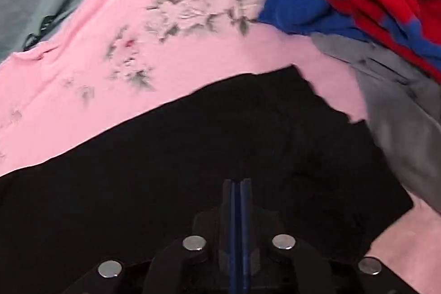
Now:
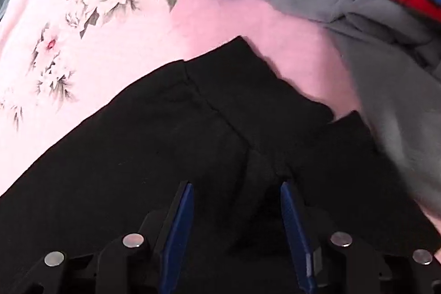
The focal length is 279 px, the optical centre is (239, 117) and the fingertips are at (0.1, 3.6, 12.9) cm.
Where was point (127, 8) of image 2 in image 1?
[205, 29]
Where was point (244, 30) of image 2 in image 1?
[296, 61]
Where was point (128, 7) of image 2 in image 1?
[207, 28]
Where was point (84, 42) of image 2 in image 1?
[165, 47]
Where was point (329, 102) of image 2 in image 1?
[347, 113]
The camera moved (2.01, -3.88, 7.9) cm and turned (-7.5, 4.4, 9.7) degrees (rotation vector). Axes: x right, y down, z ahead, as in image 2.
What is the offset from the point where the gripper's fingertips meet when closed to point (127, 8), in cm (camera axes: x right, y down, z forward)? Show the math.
In image 1: (205, 29)
Lens distortion: too large to triangulate
Depth by eye: about 25.2 cm
Right of the camera: about -11.4 cm
Down from the camera: about -11.1 cm
From the fingertips = (right, down, depth) - fingertips = (-11.4, -11.1, 25.2) - (0.1, 3.6, 12.9) = (-11.5, -14.7, 12.3) cm
Between the fingers? no
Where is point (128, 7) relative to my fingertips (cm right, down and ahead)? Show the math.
In image 1: (207, 28)
Lens distortion: too large to triangulate
Depth by eye: about 25.3 cm
Right of the camera: about -11.3 cm
Down from the camera: about -11.3 cm
From the fingertips = (right, down, depth) - fingertips = (-11.3, -11.3, 25.3) - (0.1, 3.6, 12.9) = (-11.4, -14.9, 12.4) cm
Between the fingers? no
